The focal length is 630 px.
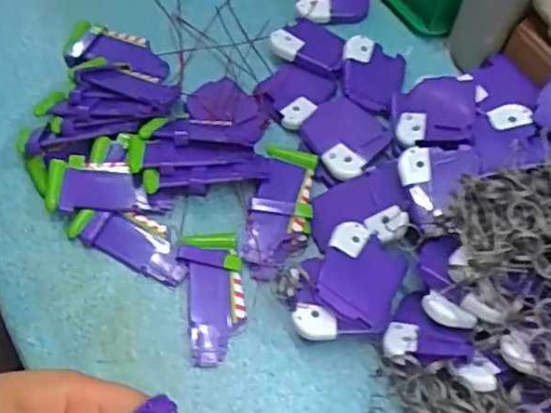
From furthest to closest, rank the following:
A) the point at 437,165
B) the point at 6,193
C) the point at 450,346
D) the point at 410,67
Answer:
the point at 410,67 > the point at 6,193 > the point at 437,165 > the point at 450,346

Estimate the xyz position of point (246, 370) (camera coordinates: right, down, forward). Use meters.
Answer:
(-0.019, 0.106, 0.408)

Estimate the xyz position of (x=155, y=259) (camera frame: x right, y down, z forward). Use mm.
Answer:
(-84, 38, 441)

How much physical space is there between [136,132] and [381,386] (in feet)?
0.822

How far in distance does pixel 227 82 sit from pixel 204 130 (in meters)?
0.063

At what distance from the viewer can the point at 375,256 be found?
412 millimetres

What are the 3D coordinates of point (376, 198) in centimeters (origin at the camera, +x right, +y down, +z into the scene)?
(6.8, -0.5, 43.0)

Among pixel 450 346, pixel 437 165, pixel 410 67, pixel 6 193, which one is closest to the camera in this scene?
pixel 450 346

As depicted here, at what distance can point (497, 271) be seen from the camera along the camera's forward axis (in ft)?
1.148

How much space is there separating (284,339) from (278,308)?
2.2 cm

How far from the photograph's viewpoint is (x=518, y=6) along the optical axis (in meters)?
0.463

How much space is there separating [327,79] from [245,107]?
0.072m

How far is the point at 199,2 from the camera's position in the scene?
58.1cm

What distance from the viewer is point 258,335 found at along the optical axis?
42.0cm

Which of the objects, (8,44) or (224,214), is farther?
(8,44)

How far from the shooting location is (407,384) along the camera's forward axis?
0.384 m

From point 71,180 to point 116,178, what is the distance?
0.110 feet

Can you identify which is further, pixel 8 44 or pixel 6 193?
pixel 8 44

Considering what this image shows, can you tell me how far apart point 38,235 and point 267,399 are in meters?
0.202

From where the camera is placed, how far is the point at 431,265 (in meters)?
0.403

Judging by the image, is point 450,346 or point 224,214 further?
point 224,214

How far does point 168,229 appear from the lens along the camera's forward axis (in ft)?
1.493

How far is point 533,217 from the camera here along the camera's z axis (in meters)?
0.347
